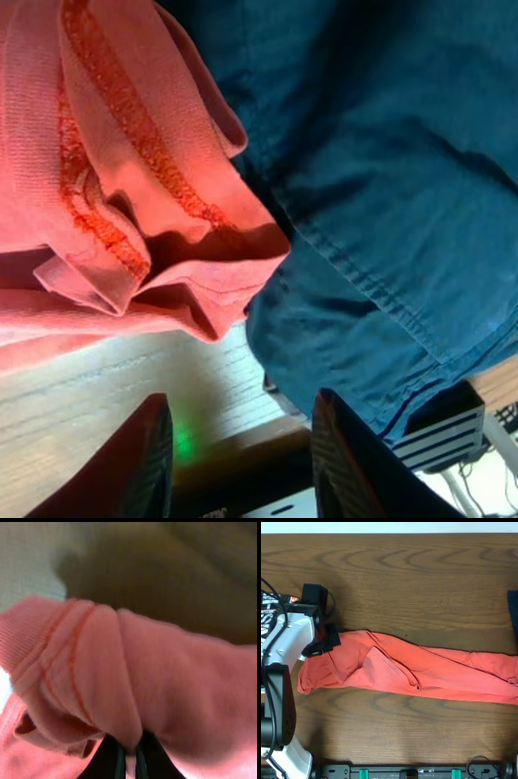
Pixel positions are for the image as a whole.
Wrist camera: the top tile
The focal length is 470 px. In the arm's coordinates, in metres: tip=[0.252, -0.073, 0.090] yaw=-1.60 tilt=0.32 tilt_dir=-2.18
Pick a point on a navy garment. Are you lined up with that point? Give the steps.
Navy garment: at (474, 171)
Where the gripper would land: (189, 272)
Offset right in the image ≈ 0.093 m
Offset up in the image ≈ 0.021 m
Image right, in the arm's axes = (cos(yaw), sin(yaw)) = (cos(-1.60), sin(-1.60)) = (-0.029, -1.000)
Image up, in the arm's axes = (-sin(yaw), cos(yaw)) = (1.000, -0.029)
Move = offset right × image right + offset up × image up = 0.093 × (-0.029, -1.000) + 0.021 × (1.000, -0.029) = (0.018, -0.094) m
Target = tip + move = (0.252, -0.073) + (0.018, -0.094) = (0.270, -0.167) m
Distance to move = √(0.018² + (-0.094)²) = 0.096 m
Lined up (within 0.02 m)? 0.096 ≥ 0.02, so no
